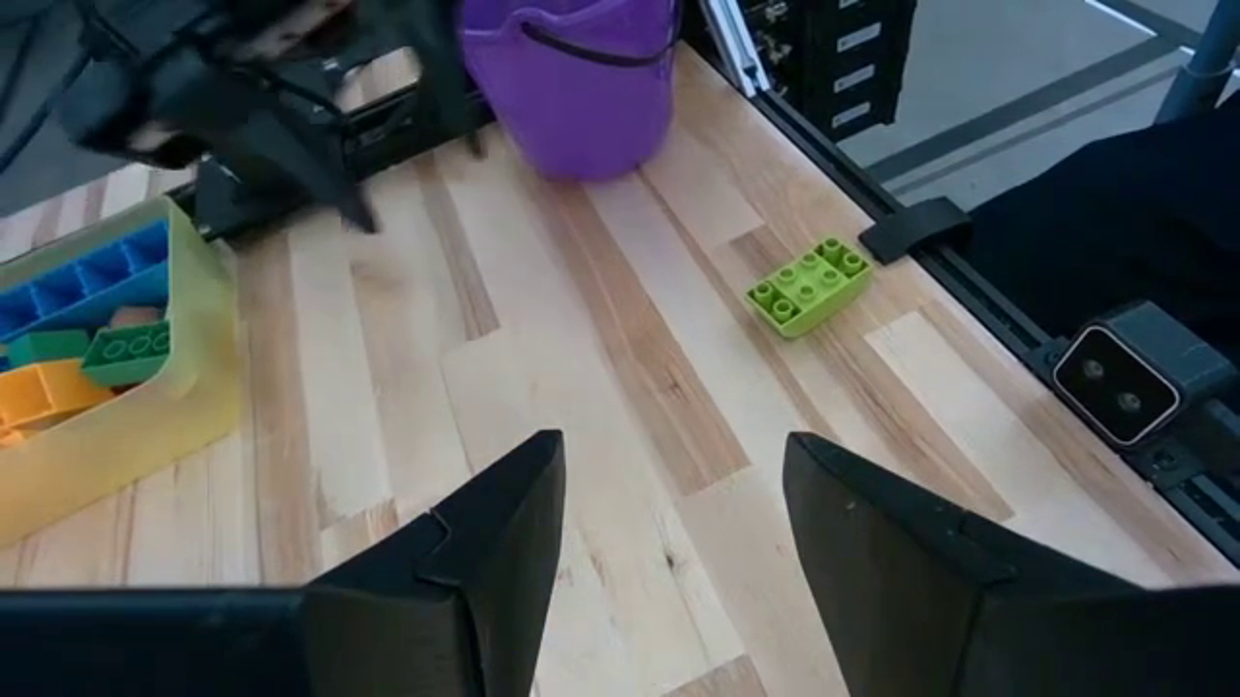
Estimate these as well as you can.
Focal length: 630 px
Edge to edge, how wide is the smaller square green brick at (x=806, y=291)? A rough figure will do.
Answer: approximately 36 millimeters
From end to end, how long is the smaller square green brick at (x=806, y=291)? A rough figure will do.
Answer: approximately 63 millimeters
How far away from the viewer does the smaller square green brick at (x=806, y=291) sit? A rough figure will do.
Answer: approximately 336 millimeters
